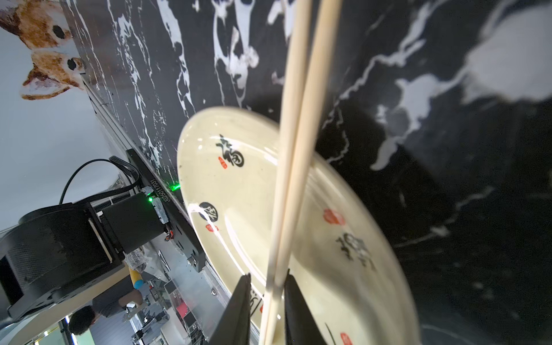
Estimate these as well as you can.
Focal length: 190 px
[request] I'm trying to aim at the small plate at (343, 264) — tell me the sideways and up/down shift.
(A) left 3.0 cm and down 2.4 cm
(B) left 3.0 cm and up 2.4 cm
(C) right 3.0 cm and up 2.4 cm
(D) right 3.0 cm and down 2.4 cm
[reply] (C)
